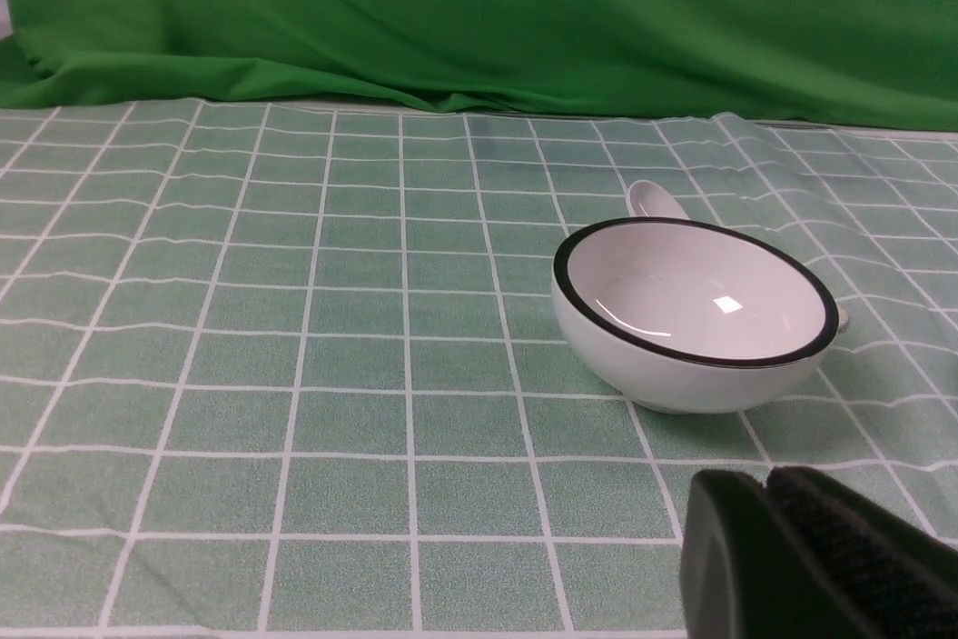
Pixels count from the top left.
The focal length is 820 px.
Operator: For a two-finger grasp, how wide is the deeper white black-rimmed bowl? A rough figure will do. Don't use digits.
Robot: Eleven centimetres
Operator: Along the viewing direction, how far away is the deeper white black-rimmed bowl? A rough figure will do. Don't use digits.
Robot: Thirty-seven centimetres
